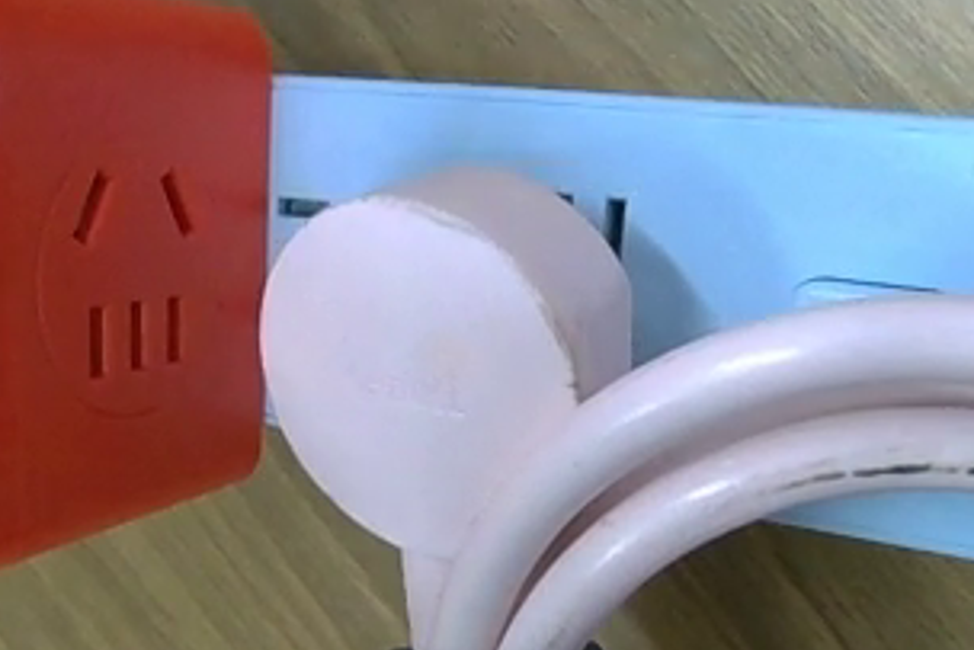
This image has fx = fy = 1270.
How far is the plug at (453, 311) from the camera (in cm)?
12.5
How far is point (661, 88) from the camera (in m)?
0.161
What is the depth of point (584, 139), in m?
0.139
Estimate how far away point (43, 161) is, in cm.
12.2
